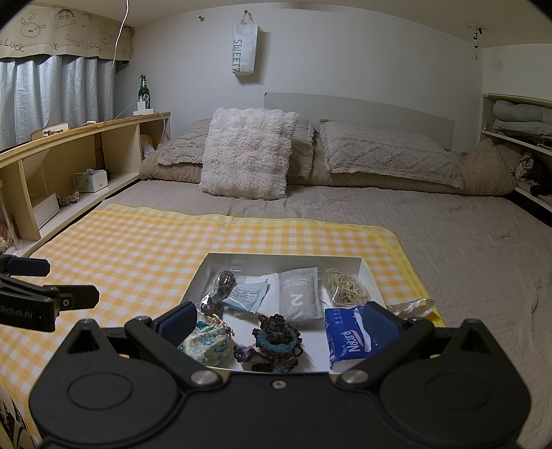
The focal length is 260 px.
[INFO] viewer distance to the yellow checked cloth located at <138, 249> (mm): 592
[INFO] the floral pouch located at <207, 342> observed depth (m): 0.310
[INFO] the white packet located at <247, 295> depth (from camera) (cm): 44.8
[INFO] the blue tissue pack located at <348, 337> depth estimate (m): 0.299
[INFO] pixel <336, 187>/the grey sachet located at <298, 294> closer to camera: grey sachet located at <298, 294>
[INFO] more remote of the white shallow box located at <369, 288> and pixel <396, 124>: pixel <396, 124>
